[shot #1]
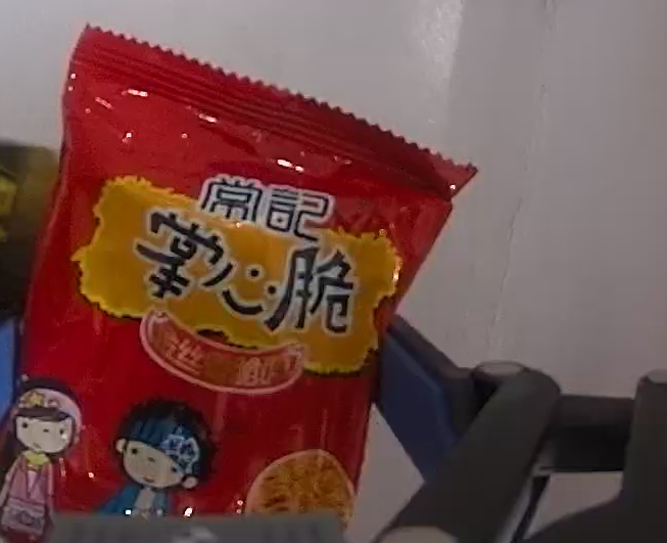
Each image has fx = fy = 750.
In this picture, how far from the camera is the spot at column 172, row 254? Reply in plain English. The range from the camera to the spot at column 172, row 254 is 13 cm.
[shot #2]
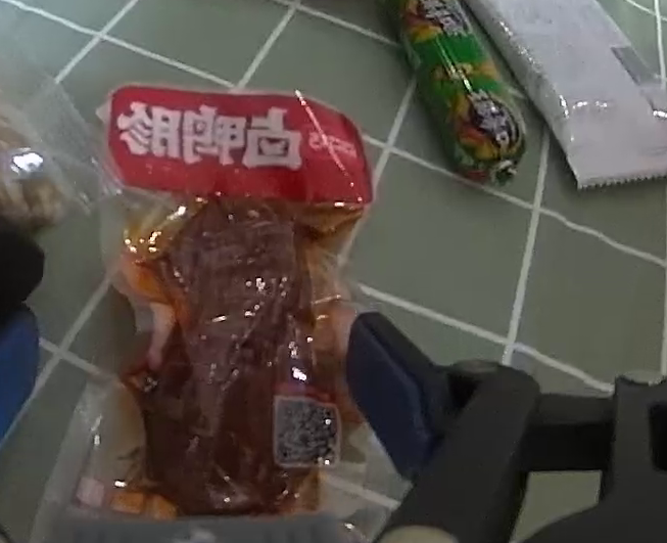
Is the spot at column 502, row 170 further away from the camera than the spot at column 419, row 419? Yes
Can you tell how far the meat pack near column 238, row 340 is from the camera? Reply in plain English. Relative to the camera, the meat pack near column 238, row 340 sits at a depth of 14 cm.
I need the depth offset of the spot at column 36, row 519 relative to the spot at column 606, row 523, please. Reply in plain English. The distance from the camera to the spot at column 36, row 519 exceeds that to the spot at column 606, row 523 by 7 cm.
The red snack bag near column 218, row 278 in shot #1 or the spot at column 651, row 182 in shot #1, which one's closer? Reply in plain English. Weighing the spot at column 651, row 182 in shot #1 against the red snack bag near column 218, row 278 in shot #1 for camera distance, the nearer is the red snack bag near column 218, row 278 in shot #1.
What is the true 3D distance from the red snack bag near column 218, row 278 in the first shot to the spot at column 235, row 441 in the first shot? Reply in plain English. The distance separating the red snack bag near column 218, row 278 in the first shot and the spot at column 235, row 441 in the first shot is roughly 3 cm.
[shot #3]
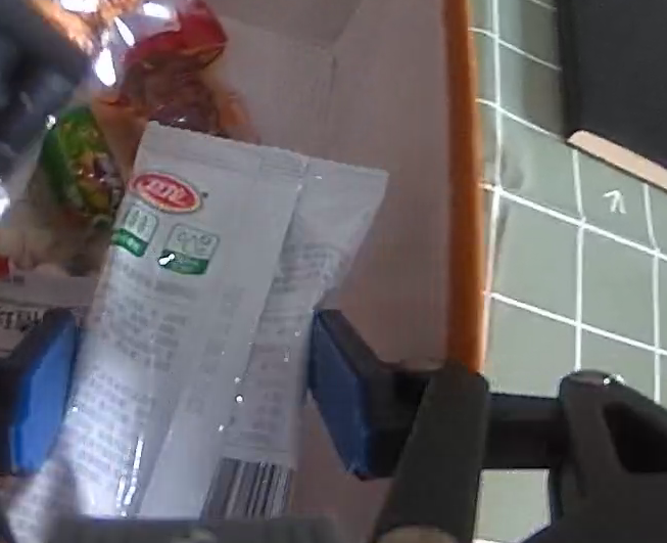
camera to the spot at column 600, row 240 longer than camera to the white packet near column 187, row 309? Yes
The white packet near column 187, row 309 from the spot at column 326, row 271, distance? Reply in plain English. From the white packet near column 187, row 309 to the spot at column 326, row 271 it is 3 cm.
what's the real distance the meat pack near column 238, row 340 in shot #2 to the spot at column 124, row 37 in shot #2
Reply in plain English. The distance of the meat pack near column 238, row 340 in shot #2 from the spot at column 124, row 37 in shot #2 is about 12 cm.
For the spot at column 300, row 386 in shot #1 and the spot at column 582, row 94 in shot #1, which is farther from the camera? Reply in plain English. Of the two, the spot at column 300, row 386 in shot #1 and the spot at column 582, row 94 in shot #1, the farther is the spot at column 582, row 94 in shot #1.
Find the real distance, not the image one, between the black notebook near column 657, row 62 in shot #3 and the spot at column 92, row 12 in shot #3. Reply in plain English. The Euclidean distance from the black notebook near column 657, row 62 in shot #3 to the spot at column 92, row 12 in shot #3 measures 36 cm.
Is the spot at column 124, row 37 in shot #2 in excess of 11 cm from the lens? Yes
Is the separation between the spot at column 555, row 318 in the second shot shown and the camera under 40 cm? Yes
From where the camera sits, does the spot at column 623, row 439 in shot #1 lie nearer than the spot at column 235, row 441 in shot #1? Yes
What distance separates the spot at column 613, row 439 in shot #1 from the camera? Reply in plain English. In camera coordinates, the spot at column 613, row 439 in shot #1 has a depth of 9 cm.
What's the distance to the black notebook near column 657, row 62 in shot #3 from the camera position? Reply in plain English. The camera is separated from the black notebook near column 657, row 62 in shot #3 by 41 cm.
